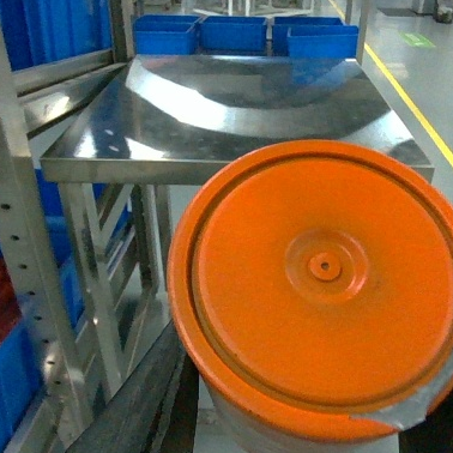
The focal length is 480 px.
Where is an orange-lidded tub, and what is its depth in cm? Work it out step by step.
Position in the image: (321, 297)
Opposite edges: (270, 147), (384, 435)
Size in pixels = sqrt((384 - 270)**2 + (435 - 147)**2) = 310 px
Real size ~ 4.2 cm
Depth = focal length * real size / size in pixels = 480 * 4.2 / 310 = 6.5 cm
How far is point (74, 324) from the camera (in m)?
1.00
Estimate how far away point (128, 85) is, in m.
0.96
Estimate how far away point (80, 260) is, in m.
0.75
